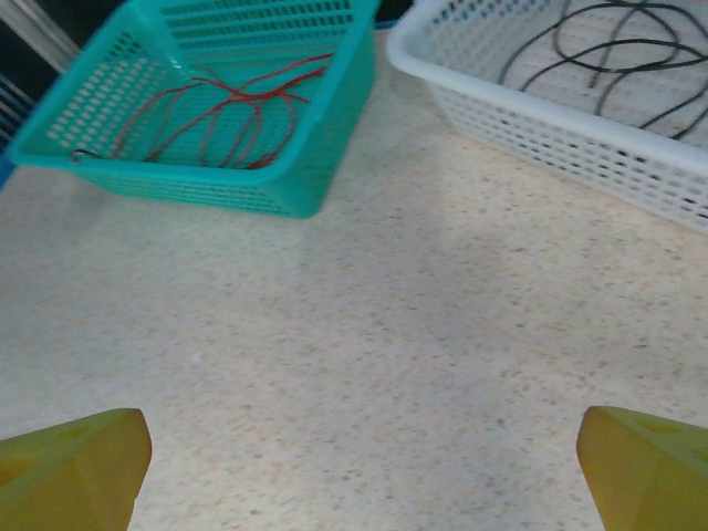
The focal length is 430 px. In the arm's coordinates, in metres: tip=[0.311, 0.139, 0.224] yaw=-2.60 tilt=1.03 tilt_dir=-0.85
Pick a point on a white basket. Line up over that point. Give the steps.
White basket: at (456, 44)
Spot straight below the gripper: (460, 493)
Offset right in the image ~ 0.046 m
Offset up in the image ~ 0.332 m
Image right, in the arm's axes = (cos(yaw), sin(yaw)) = (cos(-2.60), sin(-2.60)) = (-0.857, -0.516)
Image up, in the arm's axes = (-sin(yaw), cos(yaw)) = (0.516, -0.857)
Move = offset right * image right + offset up * image up = 0.046 * (-0.857, -0.516) + 0.332 * (0.516, -0.857) = (0.132, -0.308) m
Goal = tip + move = (0.311, 0.139) + (0.132, -0.308) = (0.443, -0.169) m
Distance to move = sqrt(0.132**2 + (-0.308)**2) = 0.335 m
Lined up before the move (within 0.02 m)? 0.335 >= 0.02, so no
